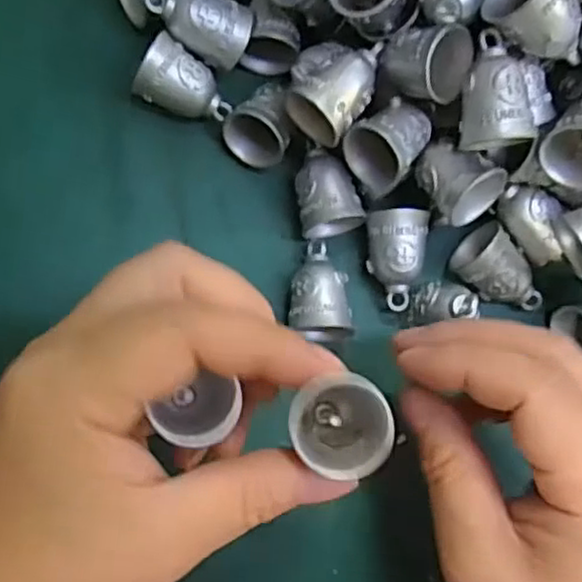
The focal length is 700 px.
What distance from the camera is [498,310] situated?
0.295 m

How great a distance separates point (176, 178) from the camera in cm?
26.7

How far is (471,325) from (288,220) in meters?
0.087

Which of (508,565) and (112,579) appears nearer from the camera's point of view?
(112,579)

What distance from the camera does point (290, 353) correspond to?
17.3cm

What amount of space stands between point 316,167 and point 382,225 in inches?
1.30

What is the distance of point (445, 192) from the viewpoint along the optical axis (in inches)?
9.97

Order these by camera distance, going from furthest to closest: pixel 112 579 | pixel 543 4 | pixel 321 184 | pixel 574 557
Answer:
pixel 321 184 → pixel 543 4 → pixel 574 557 → pixel 112 579

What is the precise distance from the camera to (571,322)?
29.4 cm

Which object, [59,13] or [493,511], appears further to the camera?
[59,13]

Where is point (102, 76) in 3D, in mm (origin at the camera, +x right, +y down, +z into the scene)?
(-73, -83, 270)

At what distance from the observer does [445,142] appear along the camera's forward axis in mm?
256

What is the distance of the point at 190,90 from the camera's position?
0.847ft

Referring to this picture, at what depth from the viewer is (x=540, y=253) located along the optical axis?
0.278 m

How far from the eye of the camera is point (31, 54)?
10.46 inches

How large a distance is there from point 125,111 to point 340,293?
10.8cm

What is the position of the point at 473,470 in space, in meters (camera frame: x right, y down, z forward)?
(0.056, 0.055, 0.217)

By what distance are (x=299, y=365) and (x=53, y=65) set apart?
16.9cm

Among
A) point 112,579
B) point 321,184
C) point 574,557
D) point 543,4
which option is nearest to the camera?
point 112,579

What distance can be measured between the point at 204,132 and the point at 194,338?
12.9 centimetres

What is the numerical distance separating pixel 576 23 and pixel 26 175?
198mm

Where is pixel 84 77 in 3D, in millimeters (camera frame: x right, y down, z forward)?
(-80, -82, 269)

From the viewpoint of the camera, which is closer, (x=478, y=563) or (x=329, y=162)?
(x=478, y=563)
